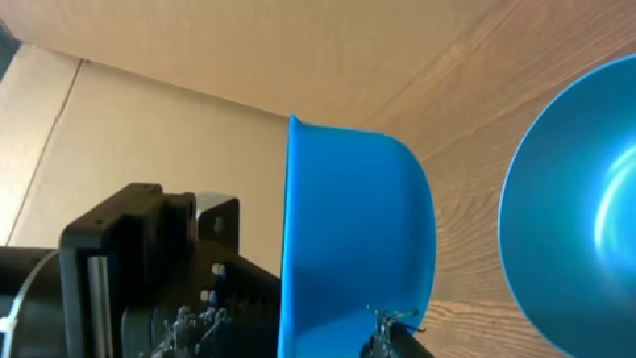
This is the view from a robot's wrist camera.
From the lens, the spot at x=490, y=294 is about 0.454 m away.
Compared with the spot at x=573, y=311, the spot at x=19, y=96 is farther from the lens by 0.564 m.
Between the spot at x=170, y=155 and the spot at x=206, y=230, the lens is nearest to the spot at x=206, y=230.
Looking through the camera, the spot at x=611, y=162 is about 0.296 m away.
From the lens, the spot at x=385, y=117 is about 0.847 m away.
